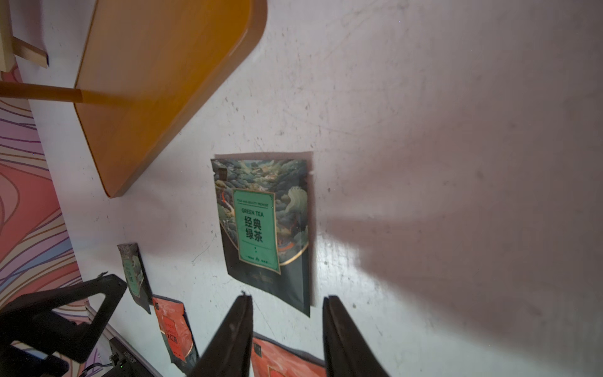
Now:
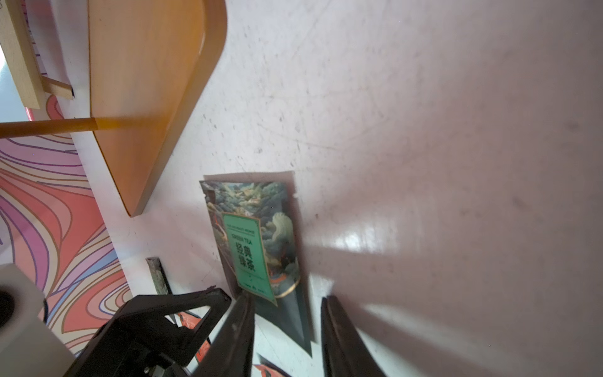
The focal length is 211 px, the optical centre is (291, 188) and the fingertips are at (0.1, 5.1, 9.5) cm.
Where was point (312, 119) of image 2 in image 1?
[335, 109]
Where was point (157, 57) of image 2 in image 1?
[187, 40]
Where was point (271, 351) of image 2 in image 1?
[263, 322]
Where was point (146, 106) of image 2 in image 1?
[158, 86]
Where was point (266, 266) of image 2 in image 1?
[275, 235]
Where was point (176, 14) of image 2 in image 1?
[220, 6]
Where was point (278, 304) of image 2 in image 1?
[281, 272]
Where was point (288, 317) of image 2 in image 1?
[289, 283]
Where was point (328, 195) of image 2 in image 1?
[342, 172]
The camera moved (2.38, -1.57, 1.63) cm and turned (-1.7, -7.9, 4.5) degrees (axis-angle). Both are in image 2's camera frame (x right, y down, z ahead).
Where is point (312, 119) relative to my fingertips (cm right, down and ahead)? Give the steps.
Match in image 1: (335, 109)
Lens distortion: small
Without the rotation = (335, 109) rotated by (1.7, 7.9, -4.5) degrees = (360, 94)
Disparity in x = 360 - 312 = 48 px
Pixels from centre = 360 - 291 = 69 px
Depth = (focal length × move right - pixels from centre × move ahead) / disparity = (211 × 2.38 - 69 × 1.63) / 48 = (502.18 - 112.47) / 48 = 389.71 / 48 = 8.1 cm
Right of the camera ≈ 0.8 cm
Down from the camera ≈ -2.5 cm
From the fingertips = (right, down, depth) - fingertips = (0.8, -2.5, 8.1) - (0.1, 5.1, 9.5) = (0.7, -7.6, -1.4) cm
If I closed now, would that point be between the fingertips? no
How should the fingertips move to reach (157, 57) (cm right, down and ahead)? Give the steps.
Match in image 1: (187, 40)
Lens distortion: small
Without the rotation = (187, 40) rotated by (1.7, 7.9, -4.5) degrees = (209, 47)
Disparity in x = 209 - 157 = 52 px
Pixels from centre = 209 - 291 = -82 px
Depth = (focal length × move right - pixels from centre × move ahead) / disparity = (211 × 2.38 - (-82) × 1.63) / 52 = (502.18 - (-133.66)) / 52 = 635.84 / 52 = 12.2 cm
Right of the camera ≈ -7.7 cm
Down from the camera ≈ -7.1 cm
From the fingertips = (right, down, depth) - fingertips = (-7.7, -7.1, 12.2) - (0.1, 5.1, 9.5) = (-7.8, -12.2, 2.7) cm
If I closed now, would that point be between the fingertips? no
